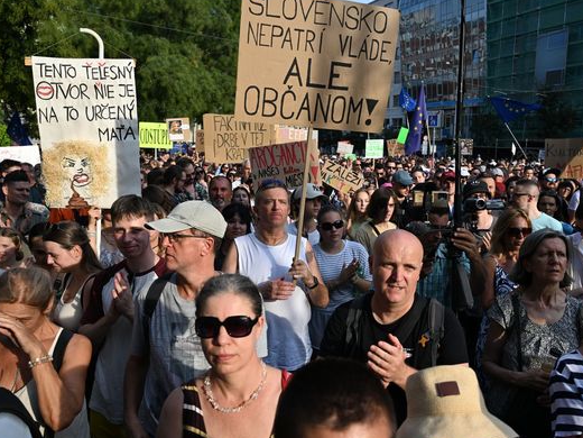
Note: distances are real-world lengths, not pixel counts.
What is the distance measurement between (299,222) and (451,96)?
6971cm

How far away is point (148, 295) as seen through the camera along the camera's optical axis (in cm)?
293

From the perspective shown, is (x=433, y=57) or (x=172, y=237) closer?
(x=172, y=237)

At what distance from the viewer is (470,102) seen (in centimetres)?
6237

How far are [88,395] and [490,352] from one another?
2224 mm

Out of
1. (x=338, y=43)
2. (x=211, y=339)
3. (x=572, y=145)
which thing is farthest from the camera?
(x=572, y=145)

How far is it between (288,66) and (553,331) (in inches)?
97.9

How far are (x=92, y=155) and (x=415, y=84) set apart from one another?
73.6 m

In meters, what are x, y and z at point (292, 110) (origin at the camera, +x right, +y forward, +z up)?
(0.01, 4.32, 0.76)

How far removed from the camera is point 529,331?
3108mm

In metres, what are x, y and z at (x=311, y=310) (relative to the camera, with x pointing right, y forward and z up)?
(0.13, 4.15, -0.62)

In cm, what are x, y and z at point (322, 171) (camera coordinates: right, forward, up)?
(50, 991, 77)

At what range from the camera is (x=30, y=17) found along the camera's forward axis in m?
17.0

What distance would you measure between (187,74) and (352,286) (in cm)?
3001

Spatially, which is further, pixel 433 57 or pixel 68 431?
pixel 433 57

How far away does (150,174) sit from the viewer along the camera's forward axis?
28.3ft

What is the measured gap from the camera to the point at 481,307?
3952mm

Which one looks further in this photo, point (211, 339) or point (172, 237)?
point (172, 237)

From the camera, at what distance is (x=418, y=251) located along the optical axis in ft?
9.15

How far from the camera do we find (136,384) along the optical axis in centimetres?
296

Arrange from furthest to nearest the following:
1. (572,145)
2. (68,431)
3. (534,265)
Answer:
1. (572,145)
2. (534,265)
3. (68,431)

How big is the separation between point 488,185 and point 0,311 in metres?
6.37

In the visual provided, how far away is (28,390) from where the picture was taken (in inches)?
101
